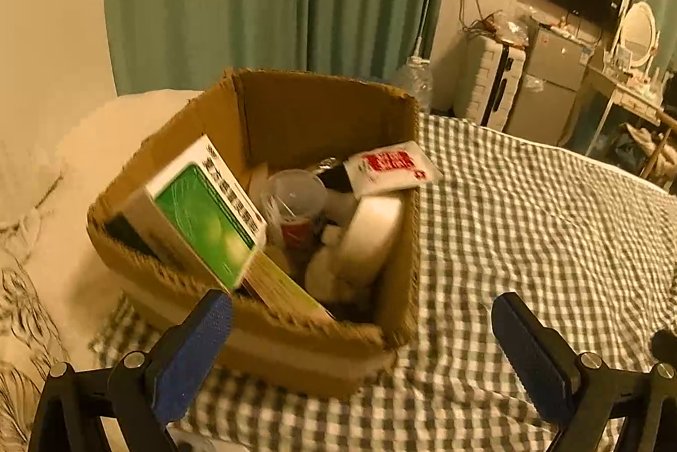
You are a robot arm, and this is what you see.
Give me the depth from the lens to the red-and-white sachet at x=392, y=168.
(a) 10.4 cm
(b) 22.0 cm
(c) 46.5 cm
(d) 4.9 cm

b

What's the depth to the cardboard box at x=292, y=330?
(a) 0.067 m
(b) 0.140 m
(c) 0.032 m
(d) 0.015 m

b

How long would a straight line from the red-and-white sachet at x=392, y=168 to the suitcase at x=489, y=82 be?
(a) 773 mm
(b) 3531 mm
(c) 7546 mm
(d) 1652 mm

d

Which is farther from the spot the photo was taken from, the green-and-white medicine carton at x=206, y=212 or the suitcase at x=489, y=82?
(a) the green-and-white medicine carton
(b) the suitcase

b

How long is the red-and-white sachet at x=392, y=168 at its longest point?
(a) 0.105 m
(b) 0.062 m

b

